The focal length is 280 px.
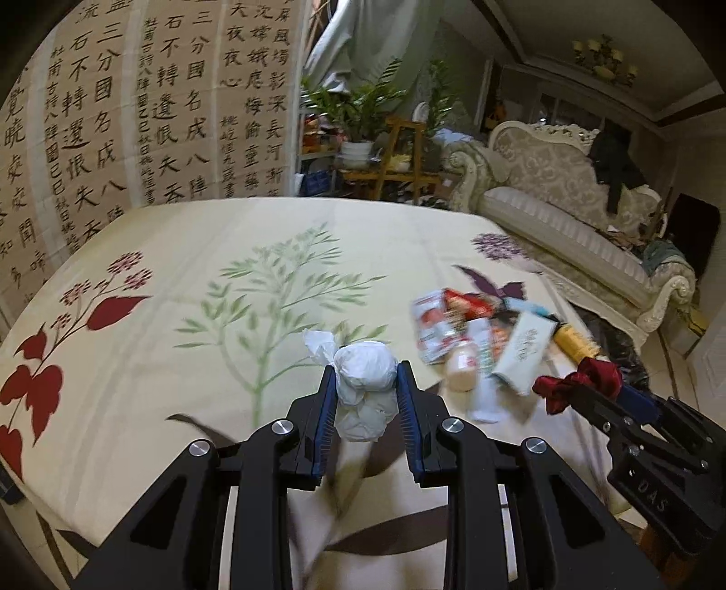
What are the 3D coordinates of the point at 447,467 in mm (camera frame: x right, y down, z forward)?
(22, 43, 63)

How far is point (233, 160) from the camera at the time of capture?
799 mm

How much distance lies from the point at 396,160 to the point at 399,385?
1315 mm

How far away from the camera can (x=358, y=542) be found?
0.351 ft

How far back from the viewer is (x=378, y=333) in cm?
23.1

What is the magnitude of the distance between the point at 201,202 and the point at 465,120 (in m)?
4.099

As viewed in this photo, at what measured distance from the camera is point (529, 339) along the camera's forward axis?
0.681 feet

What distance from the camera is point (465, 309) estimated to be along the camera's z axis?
0.244 m

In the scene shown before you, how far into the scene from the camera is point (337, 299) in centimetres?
26.0

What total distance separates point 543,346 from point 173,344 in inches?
12.17

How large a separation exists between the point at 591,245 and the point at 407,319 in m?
1.583

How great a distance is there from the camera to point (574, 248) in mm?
1224

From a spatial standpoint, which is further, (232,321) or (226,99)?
(226,99)

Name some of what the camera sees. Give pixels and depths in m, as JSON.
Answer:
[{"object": "white wad", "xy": [365, 390], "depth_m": 0.111}, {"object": "cloth", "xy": [181, 253], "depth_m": 0.290}]

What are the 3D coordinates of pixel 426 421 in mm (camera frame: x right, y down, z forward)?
(19, 36, 80)

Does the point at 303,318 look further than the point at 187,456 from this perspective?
Yes

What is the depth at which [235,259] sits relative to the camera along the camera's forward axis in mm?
290

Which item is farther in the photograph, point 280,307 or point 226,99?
point 226,99
